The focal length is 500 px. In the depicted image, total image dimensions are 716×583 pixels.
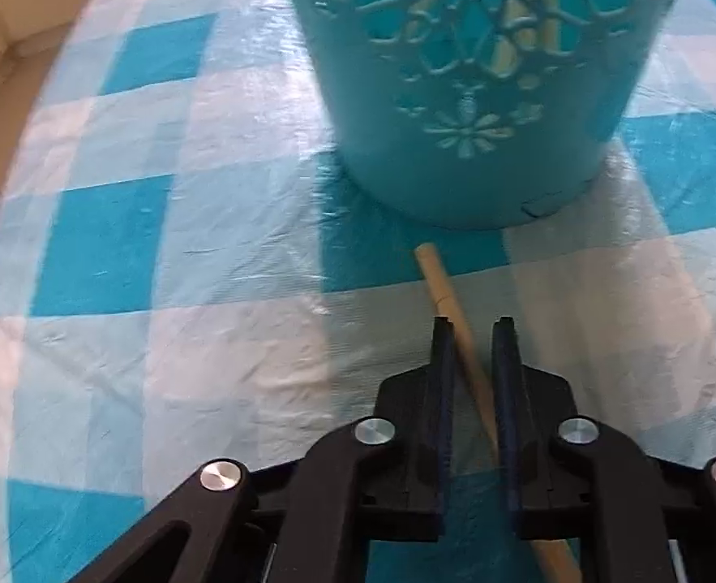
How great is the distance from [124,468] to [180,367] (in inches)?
1.38

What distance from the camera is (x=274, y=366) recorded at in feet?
0.44

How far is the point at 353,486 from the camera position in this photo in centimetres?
7.4

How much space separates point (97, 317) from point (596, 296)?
15.5 centimetres

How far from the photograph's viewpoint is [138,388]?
13.6 centimetres

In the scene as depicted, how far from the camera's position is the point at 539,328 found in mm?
129

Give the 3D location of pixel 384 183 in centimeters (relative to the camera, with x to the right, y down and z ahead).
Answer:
(0.8, -3.1, 14.3)

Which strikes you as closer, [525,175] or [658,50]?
[525,175]

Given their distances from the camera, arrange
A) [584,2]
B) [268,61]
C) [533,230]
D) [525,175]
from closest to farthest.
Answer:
[584,2], [525,175], [533,230], [268,61]

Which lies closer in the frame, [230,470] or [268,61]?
[230,470]

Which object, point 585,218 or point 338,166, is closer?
point 585,218

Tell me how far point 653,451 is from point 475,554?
0.169ft

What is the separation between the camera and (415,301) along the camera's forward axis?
139 mm

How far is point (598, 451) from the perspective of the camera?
0.238 ft

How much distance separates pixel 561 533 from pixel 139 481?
0.354 ft

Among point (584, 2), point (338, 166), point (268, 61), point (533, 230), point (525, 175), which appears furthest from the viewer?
point (268, 61)

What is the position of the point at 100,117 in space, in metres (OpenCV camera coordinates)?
(-0.121, -0.071, 0.196)

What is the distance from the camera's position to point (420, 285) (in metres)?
0.14

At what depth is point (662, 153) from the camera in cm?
15.0

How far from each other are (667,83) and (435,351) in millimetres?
160

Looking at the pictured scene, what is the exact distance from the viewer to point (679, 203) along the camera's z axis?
0.457 ft

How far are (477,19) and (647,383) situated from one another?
0.10 metres

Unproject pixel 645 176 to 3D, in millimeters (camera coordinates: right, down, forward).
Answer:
(98, -38, 147)
